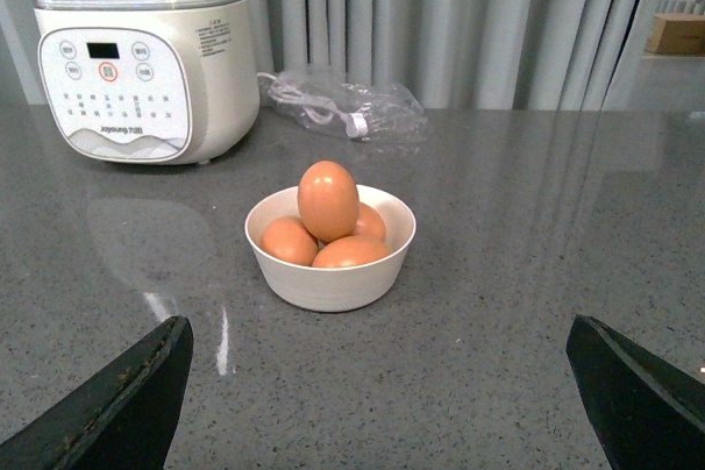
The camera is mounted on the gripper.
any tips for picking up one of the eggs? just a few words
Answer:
grip gently, shells crack easily
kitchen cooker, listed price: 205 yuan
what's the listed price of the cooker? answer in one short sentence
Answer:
the listed price is 205 yuan.
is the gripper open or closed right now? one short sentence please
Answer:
the gripper is open.
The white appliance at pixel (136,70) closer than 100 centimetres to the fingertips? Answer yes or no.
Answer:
Yes.
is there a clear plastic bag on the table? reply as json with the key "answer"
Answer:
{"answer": "yes"}
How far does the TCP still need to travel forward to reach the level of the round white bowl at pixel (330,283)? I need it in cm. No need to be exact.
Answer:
15 centimetres.
